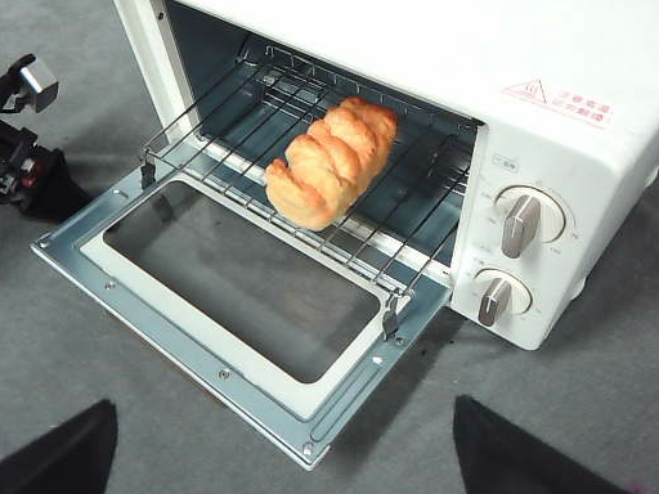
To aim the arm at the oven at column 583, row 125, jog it 0.13 m right and 0.04 m up.
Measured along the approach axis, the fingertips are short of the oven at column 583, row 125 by 0.17 m.
